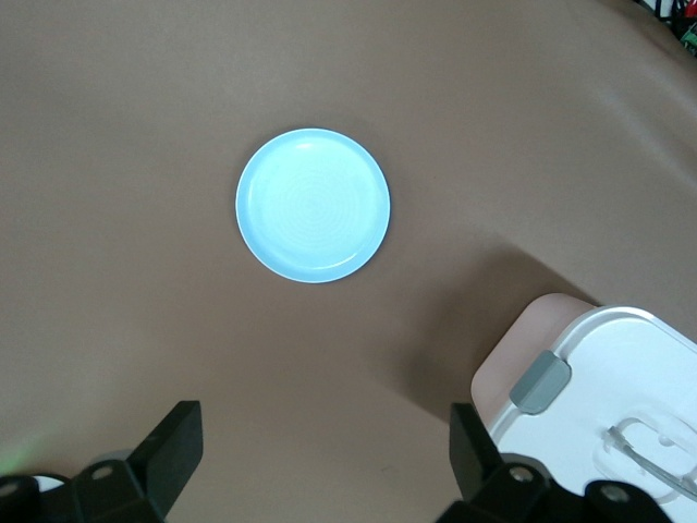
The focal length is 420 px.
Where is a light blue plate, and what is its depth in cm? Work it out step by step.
Position in the image: (313, 195)
Edges: (236, 205), (389, 205)
Size in pixels = 389 - 236 = 153 px
True size ≈ 18.6 cm
Depth = focal length · true size / size in pixels = 420 · 18.6 / 153 = 51.1 cm
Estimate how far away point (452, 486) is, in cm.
63.0
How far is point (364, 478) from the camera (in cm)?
62.2
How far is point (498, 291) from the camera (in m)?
0.56
